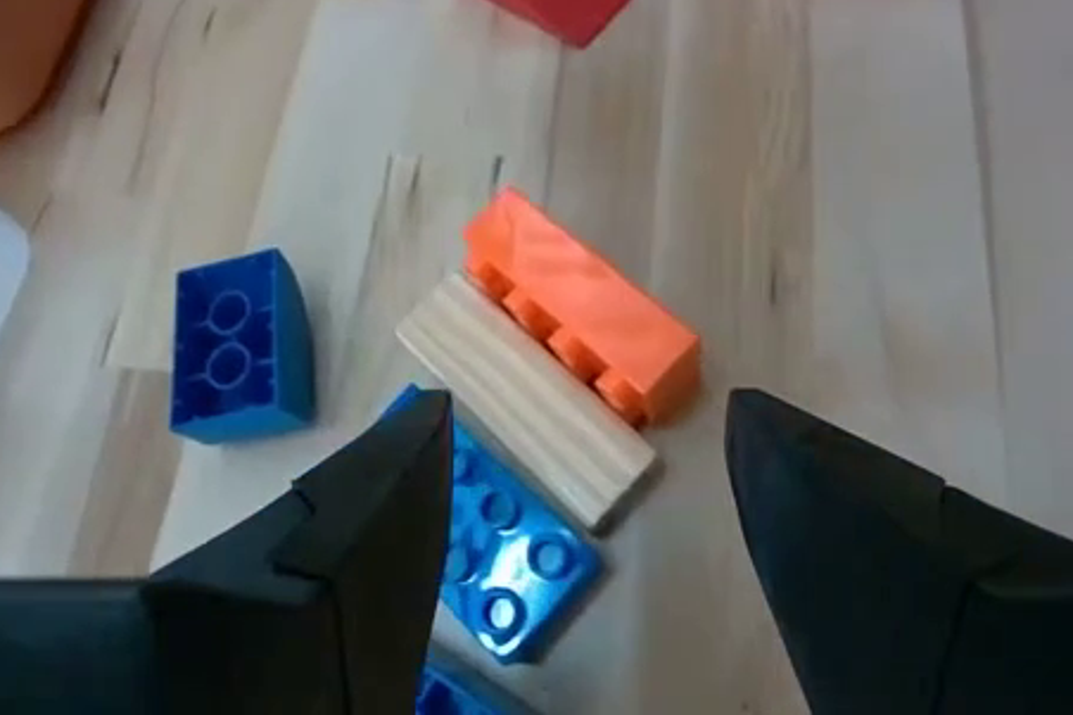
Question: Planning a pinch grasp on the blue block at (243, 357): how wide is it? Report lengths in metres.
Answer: 0.036 m.

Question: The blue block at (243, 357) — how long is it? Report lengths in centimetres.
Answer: 5.1 cm.

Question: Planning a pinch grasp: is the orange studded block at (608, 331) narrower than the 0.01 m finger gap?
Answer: No.

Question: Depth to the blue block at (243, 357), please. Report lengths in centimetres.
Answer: 21.4 cm.

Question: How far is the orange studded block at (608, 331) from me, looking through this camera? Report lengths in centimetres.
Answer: 18.2 cm.

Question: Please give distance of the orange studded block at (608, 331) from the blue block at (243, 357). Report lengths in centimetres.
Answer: 10.4 cm.

